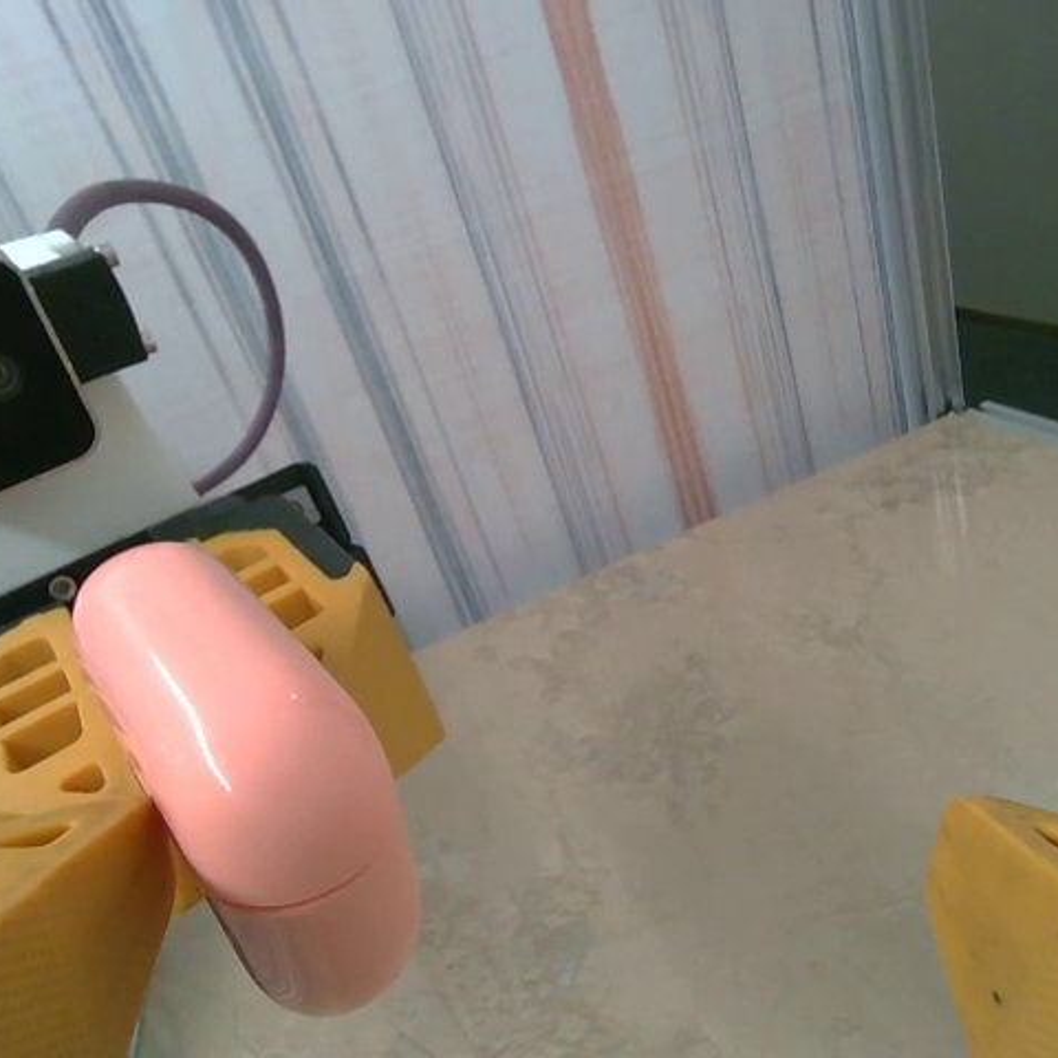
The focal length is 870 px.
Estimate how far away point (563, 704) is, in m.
0.577
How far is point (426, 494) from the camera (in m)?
0.726
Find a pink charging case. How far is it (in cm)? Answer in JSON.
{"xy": [256, 759], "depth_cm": 8.6}
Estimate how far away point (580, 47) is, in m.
0.641
